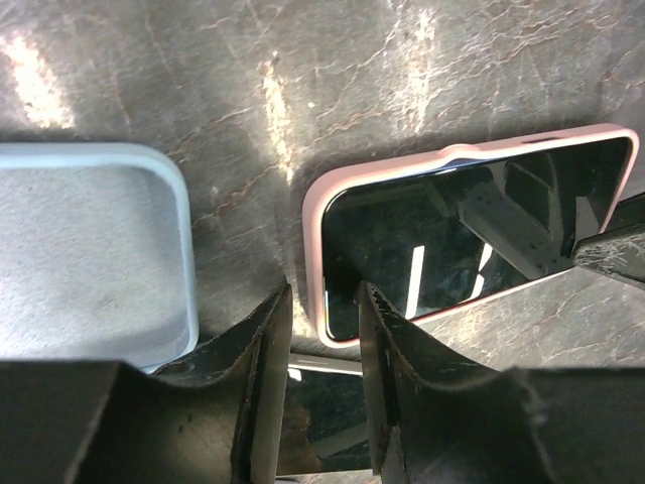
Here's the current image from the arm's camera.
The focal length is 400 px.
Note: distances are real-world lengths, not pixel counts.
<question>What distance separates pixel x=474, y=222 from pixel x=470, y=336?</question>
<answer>around 8.6 cm</answer>
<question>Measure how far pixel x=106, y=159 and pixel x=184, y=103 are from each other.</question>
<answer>around 2.6 cm</answer>
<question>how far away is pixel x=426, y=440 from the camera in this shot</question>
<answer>around 5.6 cm</answer>
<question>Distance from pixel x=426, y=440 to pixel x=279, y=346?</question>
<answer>around 6.4 cm</answer>
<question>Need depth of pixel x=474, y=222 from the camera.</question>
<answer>around 15.8 cm</answer>
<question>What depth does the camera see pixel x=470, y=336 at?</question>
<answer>around 21.7 cm</answer>
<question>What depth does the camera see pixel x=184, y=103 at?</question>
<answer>around 10.7 cm</answer>
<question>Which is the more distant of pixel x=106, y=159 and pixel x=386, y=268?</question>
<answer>pixel x=386, y=268</answer>
